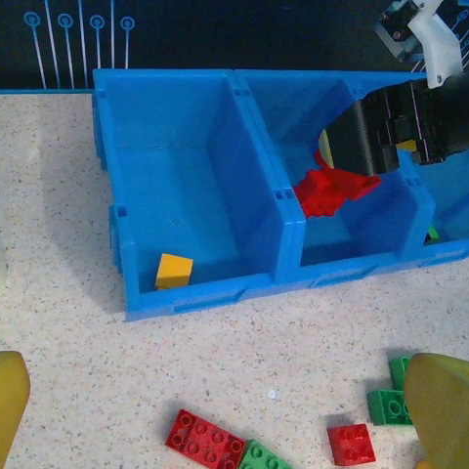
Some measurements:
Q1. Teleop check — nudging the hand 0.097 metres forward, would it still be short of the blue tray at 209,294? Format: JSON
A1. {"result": true}

